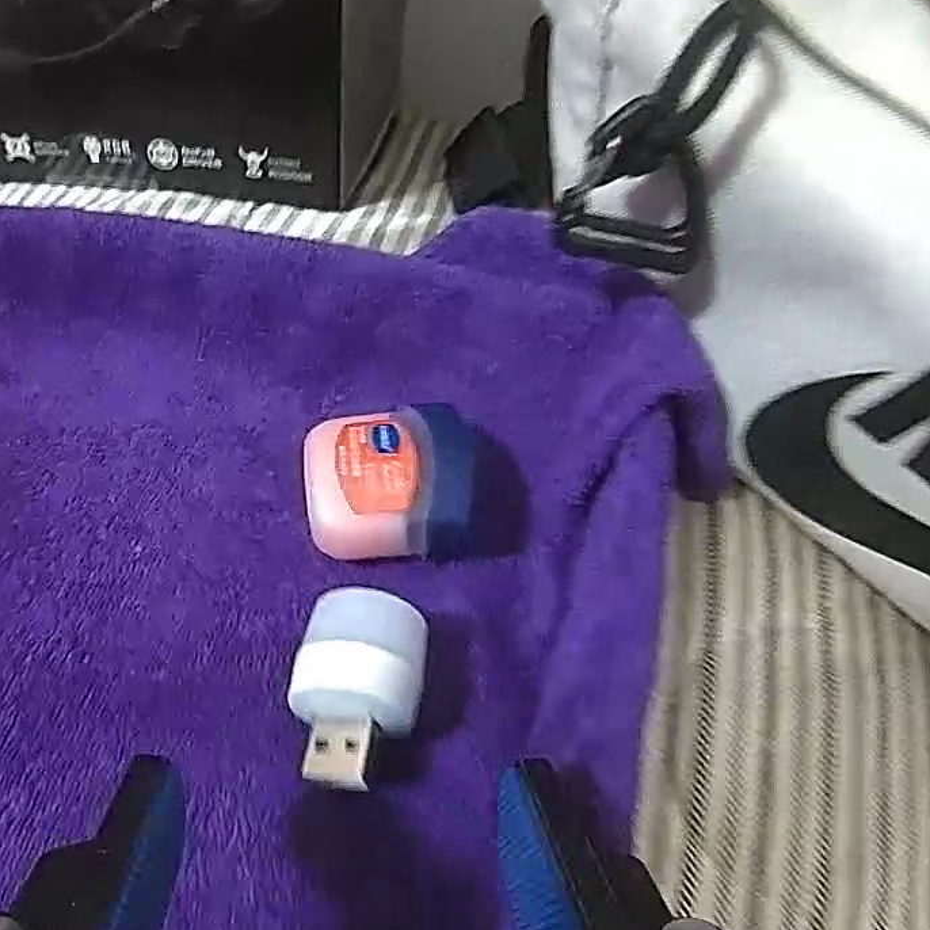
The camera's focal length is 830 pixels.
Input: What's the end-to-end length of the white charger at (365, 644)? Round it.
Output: 0.04 metres
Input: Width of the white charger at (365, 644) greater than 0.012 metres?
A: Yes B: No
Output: A
